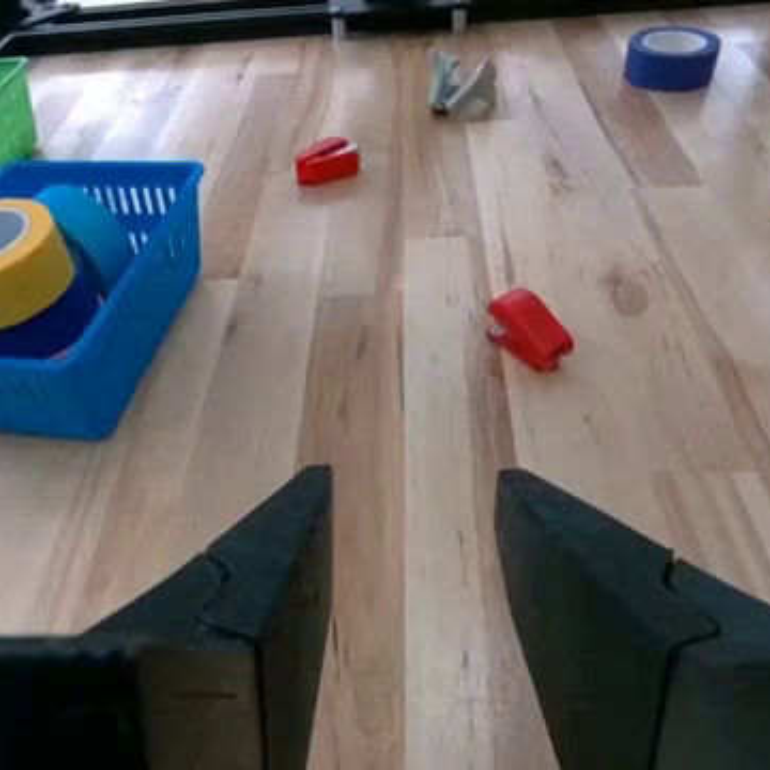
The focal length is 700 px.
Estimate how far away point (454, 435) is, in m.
0.292
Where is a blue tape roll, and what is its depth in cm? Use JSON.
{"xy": [672, 52], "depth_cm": 49.6}
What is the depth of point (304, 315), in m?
0.359
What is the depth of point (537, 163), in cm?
45.9
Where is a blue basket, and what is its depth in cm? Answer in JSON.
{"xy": [60, 396], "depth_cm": 27.5}
